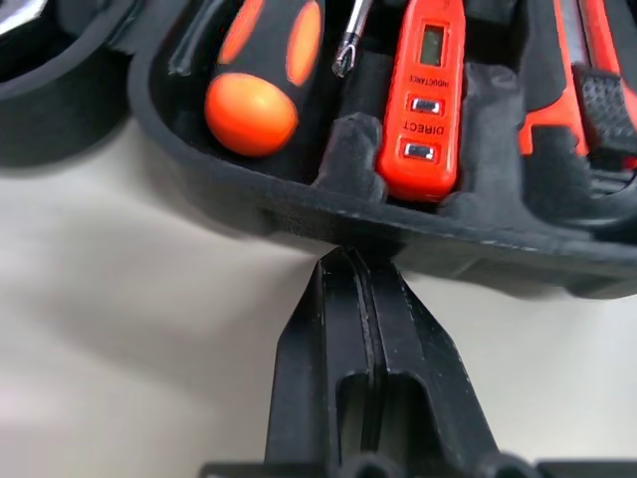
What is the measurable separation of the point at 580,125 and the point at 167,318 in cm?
11.7

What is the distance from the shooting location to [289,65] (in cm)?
9.6

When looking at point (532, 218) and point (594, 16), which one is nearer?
point (532, 218)

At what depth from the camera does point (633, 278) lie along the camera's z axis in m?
0.087

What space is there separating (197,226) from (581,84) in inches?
4.50

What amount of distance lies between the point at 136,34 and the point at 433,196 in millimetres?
81

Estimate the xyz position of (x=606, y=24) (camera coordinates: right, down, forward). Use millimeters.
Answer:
(91, -68, 122)

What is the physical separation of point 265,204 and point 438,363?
45mm

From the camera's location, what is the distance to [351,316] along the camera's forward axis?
0.066 m

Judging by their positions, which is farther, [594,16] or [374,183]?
[594,16]

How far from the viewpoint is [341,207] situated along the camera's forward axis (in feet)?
0.256

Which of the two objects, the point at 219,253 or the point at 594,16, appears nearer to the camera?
the point at 219,253

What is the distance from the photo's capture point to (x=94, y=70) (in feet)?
0.300

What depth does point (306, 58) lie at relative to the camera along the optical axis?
100mm

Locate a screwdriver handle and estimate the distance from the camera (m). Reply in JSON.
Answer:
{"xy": [261, 74], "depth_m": 0.093}

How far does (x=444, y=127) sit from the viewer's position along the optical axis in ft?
0.325

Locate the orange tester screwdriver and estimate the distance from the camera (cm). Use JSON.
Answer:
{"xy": [424, 99], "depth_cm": 10.2}

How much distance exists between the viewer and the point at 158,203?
0.105 meters

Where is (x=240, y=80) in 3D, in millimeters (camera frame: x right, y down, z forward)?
(-18, -38, 92)
